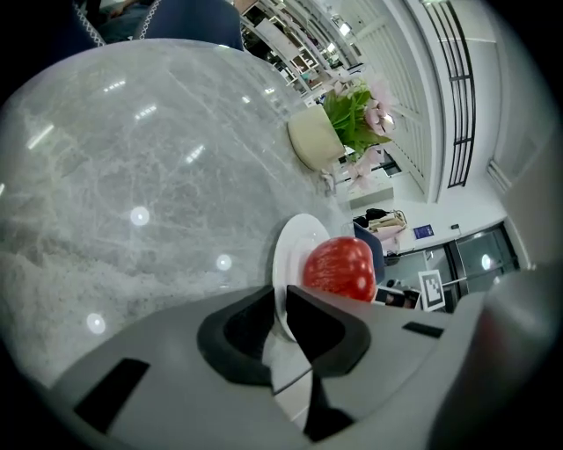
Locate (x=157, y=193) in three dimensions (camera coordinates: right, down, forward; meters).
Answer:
(-0.072, -0.017, 0.061)

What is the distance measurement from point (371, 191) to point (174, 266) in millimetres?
4102

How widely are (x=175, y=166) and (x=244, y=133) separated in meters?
0.09

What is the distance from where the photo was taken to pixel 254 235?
11.1cm

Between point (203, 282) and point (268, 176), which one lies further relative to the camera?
point (268, 176)

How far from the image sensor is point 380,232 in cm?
251.1

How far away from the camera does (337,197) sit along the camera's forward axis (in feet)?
1.28

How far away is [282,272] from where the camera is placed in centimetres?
12.2

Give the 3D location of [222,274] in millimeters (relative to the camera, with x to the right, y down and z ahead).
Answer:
(-39, 34, 81)

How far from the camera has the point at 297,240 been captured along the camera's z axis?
0.15m

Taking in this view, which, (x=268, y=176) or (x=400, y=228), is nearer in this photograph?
(x=268, y=176)

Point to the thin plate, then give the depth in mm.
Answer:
(292, 250), 140 mm

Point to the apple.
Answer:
(340, 268)

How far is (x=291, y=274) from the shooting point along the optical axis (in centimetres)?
13.3

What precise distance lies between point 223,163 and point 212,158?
0.01 metres

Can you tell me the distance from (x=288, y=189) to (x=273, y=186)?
0.105 ft

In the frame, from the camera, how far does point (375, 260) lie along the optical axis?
2.099ft

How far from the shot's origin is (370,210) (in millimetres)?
2834
